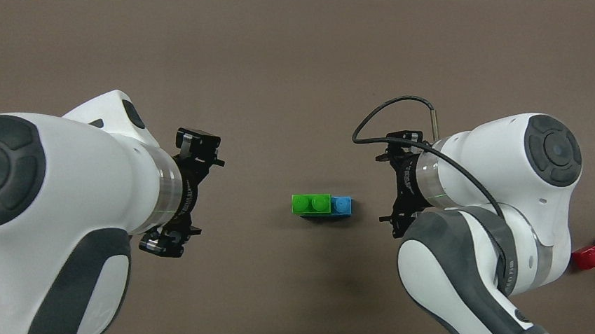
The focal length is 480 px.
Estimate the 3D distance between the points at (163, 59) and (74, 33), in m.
0.176
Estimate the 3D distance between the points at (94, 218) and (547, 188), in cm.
36.4
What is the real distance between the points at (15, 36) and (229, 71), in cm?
40.6
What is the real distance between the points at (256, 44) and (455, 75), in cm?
37.3
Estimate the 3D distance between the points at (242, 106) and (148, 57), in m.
0.198
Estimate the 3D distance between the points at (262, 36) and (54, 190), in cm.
67.0
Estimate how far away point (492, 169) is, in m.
0.457
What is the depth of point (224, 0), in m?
0.896
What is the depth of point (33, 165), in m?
0.282
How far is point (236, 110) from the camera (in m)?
0.879
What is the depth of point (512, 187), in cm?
44.8
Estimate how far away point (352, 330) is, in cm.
83.6
